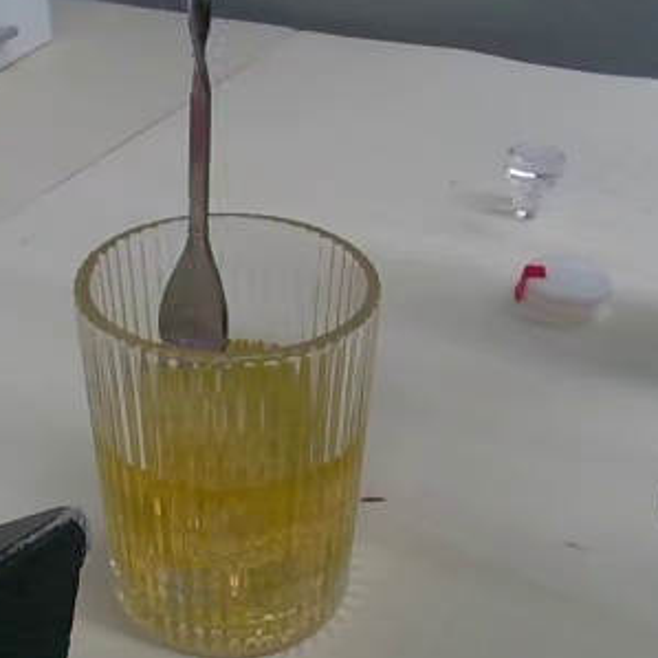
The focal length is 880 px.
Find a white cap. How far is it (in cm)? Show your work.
Position in the image: (566, 291)
Opposite edges: (516, 290), (612, 290)
Size in pixels = 612 - 516 = 96 px
True size ~ 4.1 cm
Distance = focal length * true size / size in pixels = 880 * 4.1 / 96 = 37.6 cm
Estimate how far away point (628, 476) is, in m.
0.291
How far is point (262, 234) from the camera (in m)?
0.220
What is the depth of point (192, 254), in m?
0.207
